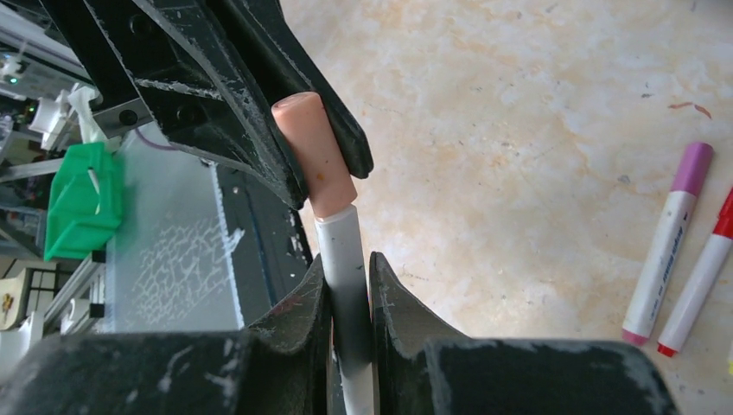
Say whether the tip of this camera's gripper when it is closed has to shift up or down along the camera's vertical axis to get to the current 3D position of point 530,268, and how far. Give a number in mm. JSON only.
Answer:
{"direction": "down", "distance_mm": 20}

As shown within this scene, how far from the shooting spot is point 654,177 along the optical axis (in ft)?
0.749

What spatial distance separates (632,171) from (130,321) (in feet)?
2.345

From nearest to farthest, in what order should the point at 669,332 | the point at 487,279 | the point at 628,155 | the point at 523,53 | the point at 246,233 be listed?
1. the point at 669,332
2. the point at 628,155
3. the point at 487,279
4. the point at 523,53
5. the point at 246,233

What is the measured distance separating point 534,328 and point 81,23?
284mm

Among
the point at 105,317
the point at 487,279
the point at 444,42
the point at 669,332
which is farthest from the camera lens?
the point at 105,317

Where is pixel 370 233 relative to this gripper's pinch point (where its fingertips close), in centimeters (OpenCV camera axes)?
(0.8, 0.2, 20.9)

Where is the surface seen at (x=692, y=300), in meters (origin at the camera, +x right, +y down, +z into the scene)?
(0.176, 0.049, 0.199)

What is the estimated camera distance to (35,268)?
291.4 centimetres

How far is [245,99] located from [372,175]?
28.9 centimetres

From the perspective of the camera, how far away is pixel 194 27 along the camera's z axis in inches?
3.45

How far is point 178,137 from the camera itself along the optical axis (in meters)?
0.130

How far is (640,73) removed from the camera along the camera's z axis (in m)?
0.246

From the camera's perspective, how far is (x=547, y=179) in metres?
0.268

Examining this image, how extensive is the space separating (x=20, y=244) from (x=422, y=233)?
3.853 m

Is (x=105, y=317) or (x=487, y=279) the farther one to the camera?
(x=105, y=317)

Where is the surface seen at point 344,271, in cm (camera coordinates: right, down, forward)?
(-0.7, 1.8, 11.1)

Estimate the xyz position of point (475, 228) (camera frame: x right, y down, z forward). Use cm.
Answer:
(8.6, 1.5, 29.3)

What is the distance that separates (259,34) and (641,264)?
245 millimetres

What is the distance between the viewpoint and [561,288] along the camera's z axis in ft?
0.809

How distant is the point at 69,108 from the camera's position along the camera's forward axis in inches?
46.49

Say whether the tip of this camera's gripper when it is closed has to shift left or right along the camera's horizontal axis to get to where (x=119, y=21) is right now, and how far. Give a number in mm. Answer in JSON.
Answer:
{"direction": "left", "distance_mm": 71}

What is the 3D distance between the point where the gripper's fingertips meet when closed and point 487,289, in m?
0.163

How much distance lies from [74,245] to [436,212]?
76.3 cm

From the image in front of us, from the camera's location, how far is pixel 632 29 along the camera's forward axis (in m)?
0.255

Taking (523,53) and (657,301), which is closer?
(657,301)

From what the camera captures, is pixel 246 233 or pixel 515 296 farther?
pixel 246 233
